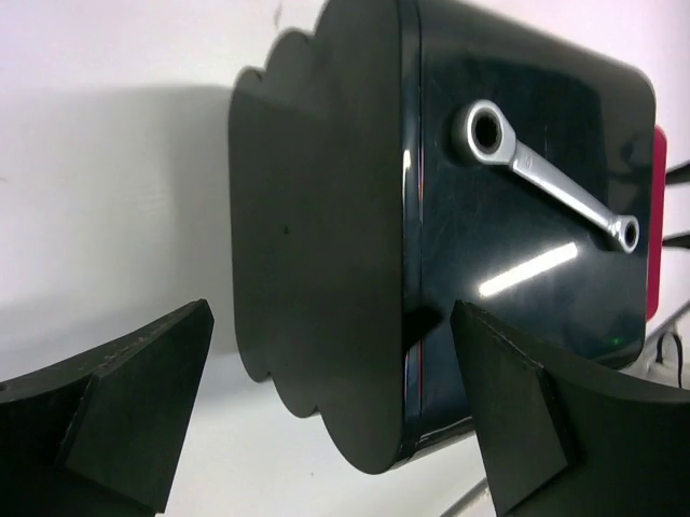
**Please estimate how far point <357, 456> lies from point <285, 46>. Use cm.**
roughly 19.2 cm

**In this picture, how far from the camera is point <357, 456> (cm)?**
roughly 17.3 cm

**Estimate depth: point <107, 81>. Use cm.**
roughly 24.2 cm

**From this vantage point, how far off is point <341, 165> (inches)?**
roughly 6.7 in

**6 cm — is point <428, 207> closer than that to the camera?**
no

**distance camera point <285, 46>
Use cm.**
roughly 20.6 cm

